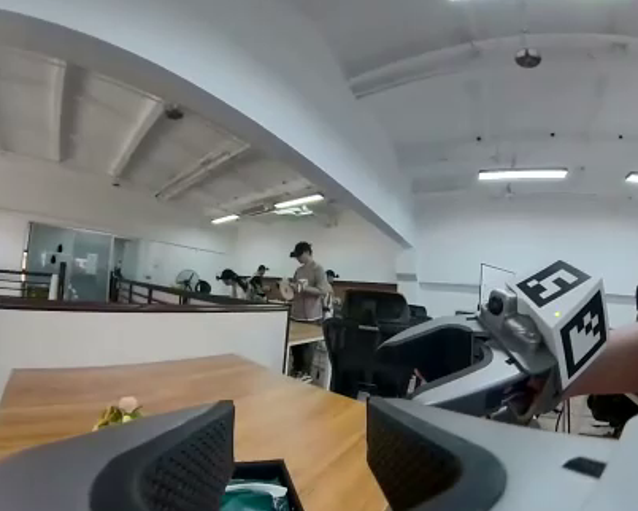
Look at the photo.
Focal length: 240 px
### Hey, which is nearer the camera, the surface at x=441, y=210 or the surface at x=399, y=153?
surface at x=399, y=153

### Depth reading at the surface at x=351, y=113, in feet? Just the number.
8.5

### Report the point-to-point distance between the surface at x=399, y=153 and the surface at x=351, y=113. (in feet) Just the number.
4.7

